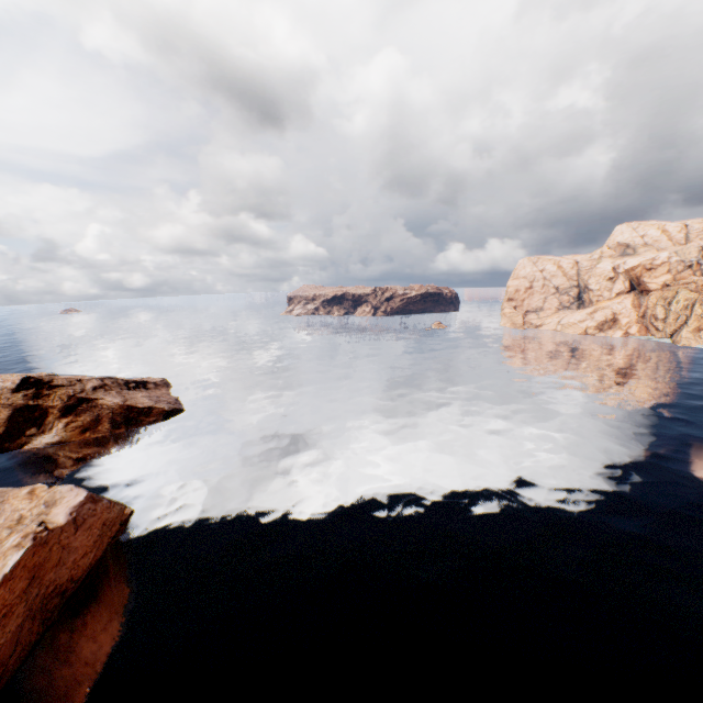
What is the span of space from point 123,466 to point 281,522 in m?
25.0

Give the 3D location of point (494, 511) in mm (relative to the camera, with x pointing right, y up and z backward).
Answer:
(14261, -15900, -34969)

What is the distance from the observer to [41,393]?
52.6 meters

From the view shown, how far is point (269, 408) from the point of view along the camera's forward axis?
6319 cm

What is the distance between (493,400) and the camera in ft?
210

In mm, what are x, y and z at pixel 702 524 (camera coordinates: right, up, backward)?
(32480, -16011, -32531)

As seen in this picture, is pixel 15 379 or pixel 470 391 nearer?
pixel 15 379

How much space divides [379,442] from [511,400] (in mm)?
29101

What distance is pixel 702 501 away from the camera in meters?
35.6

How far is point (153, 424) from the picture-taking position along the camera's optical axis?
2261 inches

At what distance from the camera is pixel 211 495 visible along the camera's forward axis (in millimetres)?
38594

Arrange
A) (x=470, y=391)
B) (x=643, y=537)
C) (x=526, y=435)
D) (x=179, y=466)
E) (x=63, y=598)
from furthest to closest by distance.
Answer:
(x=470, y=391)
(x=526, y=435)
(x=179, y=466)
(x=643, y=537)
(x=63, y=598)

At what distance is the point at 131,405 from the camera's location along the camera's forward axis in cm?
5675

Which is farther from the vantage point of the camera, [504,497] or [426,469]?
[426,469]

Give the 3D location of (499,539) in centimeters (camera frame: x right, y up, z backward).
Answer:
(1315, -1677, -3130)

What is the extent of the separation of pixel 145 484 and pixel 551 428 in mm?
55121

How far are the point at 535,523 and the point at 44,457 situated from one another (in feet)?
200

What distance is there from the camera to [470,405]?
61.8 m

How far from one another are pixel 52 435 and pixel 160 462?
20.4m

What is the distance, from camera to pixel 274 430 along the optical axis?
2138 inches

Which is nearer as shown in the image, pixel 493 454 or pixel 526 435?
pixel 493 454

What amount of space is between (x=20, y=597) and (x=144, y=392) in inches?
1911

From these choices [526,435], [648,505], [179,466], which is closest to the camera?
[648,505]
